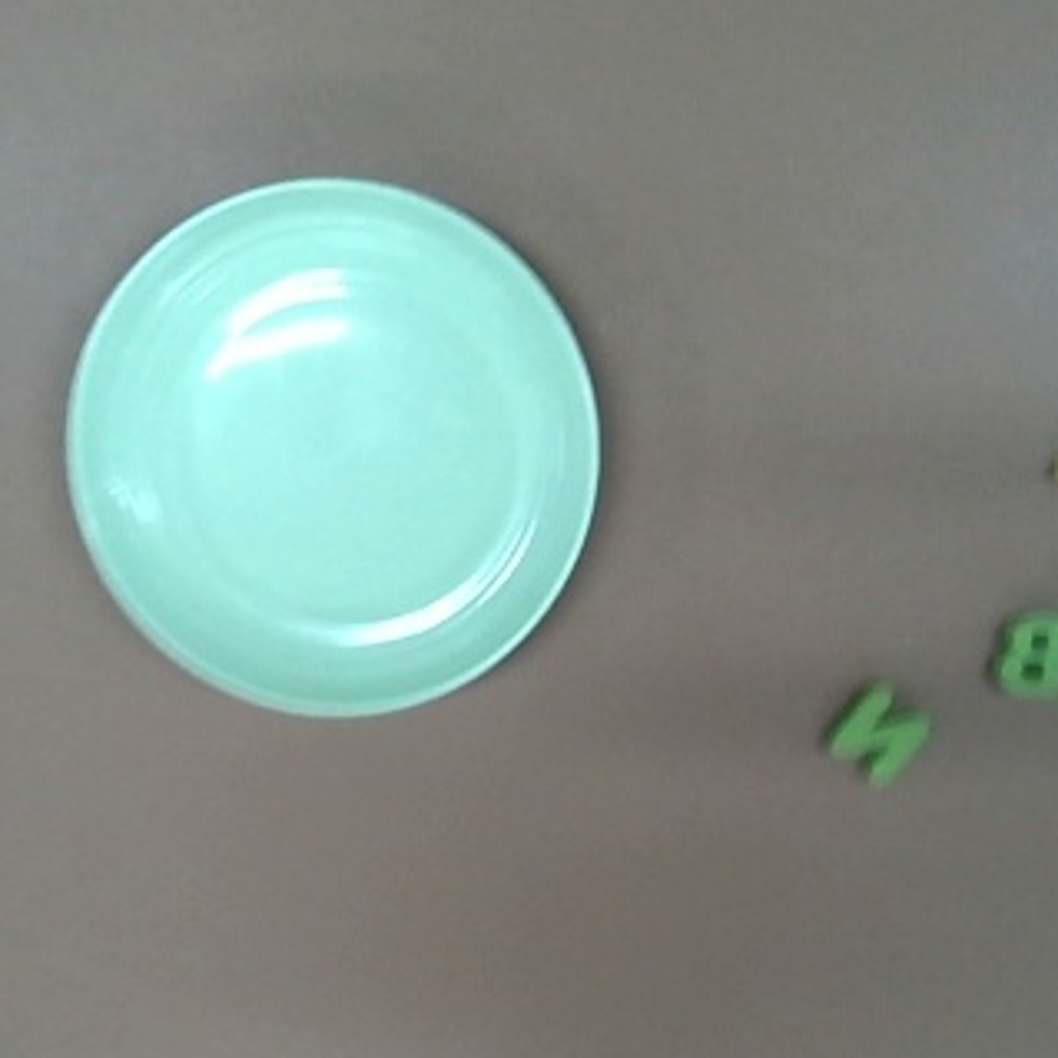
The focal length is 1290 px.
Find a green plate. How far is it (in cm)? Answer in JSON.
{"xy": [336, 422], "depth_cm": 50.0}
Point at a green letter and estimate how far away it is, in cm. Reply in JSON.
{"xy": [1029, 668], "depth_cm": 51.5}
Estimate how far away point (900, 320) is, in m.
0.483
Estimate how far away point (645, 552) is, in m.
0.511
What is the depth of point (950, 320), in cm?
48.3
